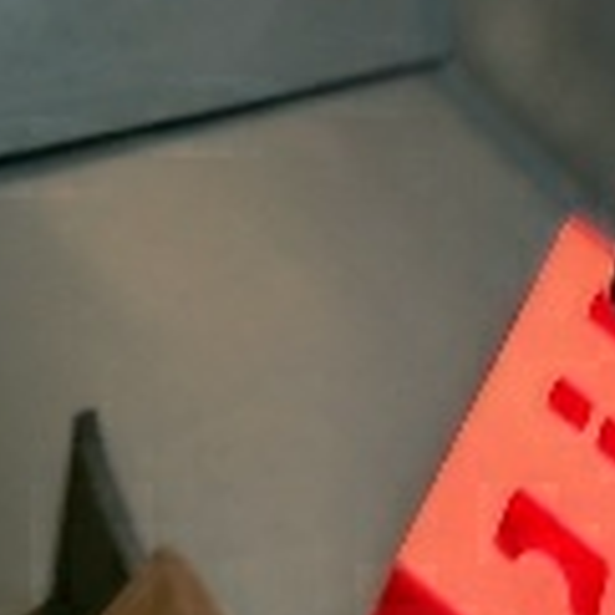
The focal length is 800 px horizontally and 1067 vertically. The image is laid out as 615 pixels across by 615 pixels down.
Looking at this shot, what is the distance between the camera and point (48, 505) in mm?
302

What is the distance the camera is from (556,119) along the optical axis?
564 millimetres

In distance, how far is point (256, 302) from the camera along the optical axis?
39.4cm

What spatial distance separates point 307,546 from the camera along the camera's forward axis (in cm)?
32.3

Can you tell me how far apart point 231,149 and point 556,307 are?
7.64 inches

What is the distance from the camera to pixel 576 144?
55.7 centimetres

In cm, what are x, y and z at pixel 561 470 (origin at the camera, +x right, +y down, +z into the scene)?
(10.3, 5.0, 31.5)

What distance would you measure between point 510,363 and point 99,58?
24.0 centimetres

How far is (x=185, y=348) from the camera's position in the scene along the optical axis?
14.29 inches

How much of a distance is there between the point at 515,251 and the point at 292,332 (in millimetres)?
176

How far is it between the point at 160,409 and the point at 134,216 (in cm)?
9.2

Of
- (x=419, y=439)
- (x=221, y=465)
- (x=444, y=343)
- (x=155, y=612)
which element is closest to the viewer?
(x=155, y=612)

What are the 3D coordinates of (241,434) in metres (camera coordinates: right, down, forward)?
(-0.027, 0.040, 0.345)

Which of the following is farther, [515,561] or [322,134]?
[322,134]

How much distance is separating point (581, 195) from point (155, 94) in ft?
1.00

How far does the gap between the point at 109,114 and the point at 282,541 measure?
198 mm

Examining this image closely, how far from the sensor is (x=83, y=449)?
0.23 metres

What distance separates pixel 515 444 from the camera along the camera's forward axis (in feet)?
1.03

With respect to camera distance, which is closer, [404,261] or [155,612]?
[155,612]

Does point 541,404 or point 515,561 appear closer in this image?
point 515,561

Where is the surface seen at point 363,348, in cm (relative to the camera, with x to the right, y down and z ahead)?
(2.8, 1.5, 39.7)

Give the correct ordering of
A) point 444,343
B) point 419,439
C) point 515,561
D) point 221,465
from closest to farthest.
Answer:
point 515,561 < point 221,465 < point 419,439 < point 444,343

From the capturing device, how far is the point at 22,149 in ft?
1.29
